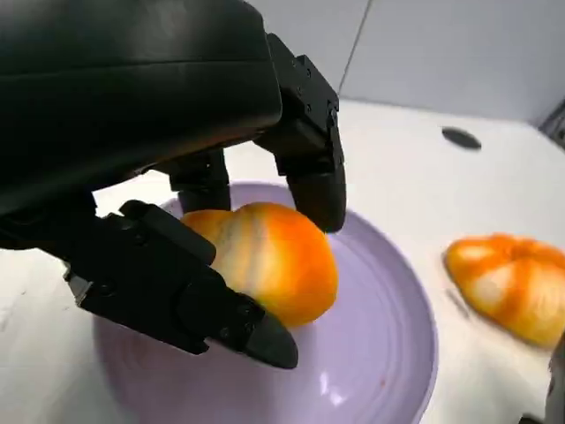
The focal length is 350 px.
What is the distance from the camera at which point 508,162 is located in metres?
0.422

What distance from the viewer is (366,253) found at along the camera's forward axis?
253mm

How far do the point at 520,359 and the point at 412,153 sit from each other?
235 mm

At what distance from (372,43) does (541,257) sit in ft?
0.960

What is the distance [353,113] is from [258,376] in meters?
0.342

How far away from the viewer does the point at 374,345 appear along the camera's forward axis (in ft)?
0.693

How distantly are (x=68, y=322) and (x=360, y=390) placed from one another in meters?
0.167

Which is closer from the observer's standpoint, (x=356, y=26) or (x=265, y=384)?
(x=265, y=384)

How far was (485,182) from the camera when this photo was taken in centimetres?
37.9

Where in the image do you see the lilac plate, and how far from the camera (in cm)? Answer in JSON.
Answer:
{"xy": [388, 354], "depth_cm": 20.8}

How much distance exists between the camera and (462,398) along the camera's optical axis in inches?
7.97

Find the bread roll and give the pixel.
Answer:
(269, 260)

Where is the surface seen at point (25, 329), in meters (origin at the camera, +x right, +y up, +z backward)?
(-0.142, -0.063, -0.186)

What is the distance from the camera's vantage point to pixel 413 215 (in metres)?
0.315

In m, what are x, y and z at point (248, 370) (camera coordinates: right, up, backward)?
(-0.021, -0.086, -0.189)

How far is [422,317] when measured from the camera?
21.7 centimetres

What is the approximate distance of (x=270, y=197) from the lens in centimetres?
26.3

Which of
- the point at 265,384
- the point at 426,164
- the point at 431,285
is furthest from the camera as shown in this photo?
the point at 426,164

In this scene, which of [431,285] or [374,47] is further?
[374,47]
